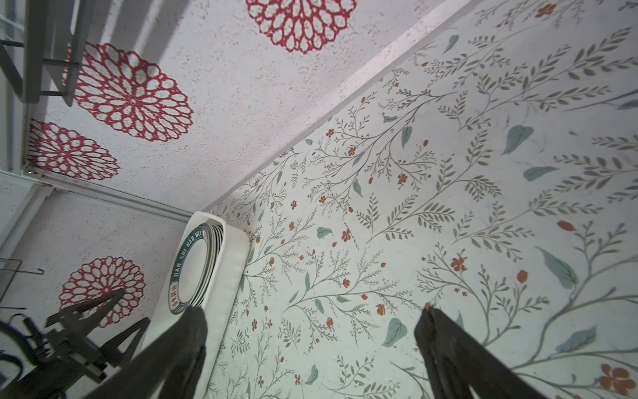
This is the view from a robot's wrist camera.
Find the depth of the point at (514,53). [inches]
Approx. 9.7 inches

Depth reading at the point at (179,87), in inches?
Approx. 16.6 inches

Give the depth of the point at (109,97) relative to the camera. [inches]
Approx. 16.8 inches

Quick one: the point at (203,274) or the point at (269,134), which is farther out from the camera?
The point at (269,134)

